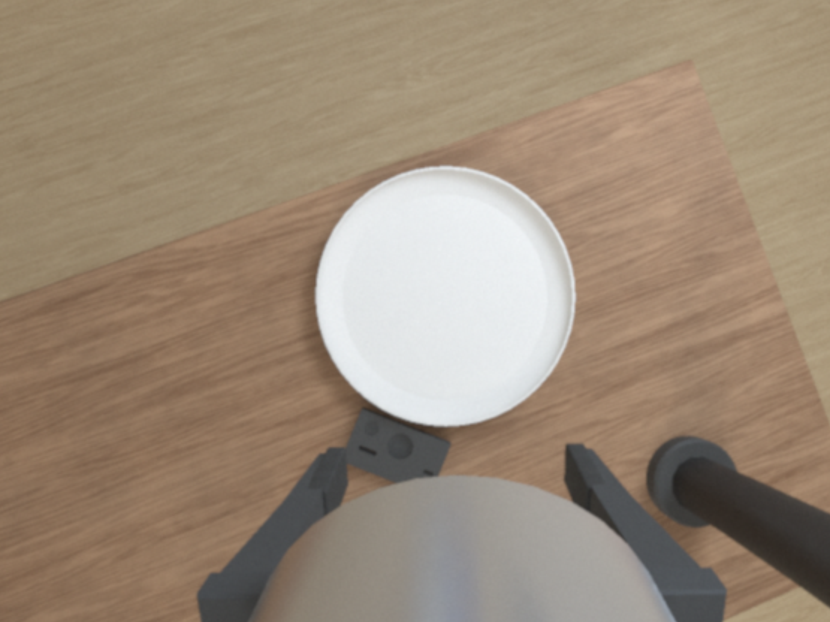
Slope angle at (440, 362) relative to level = 0°
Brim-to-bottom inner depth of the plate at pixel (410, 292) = 0.7 inches
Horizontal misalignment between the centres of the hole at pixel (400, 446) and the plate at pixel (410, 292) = 6.2 inches
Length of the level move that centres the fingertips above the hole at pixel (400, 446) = 3.1 inches
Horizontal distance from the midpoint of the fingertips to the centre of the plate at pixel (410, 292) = 3.1 inches
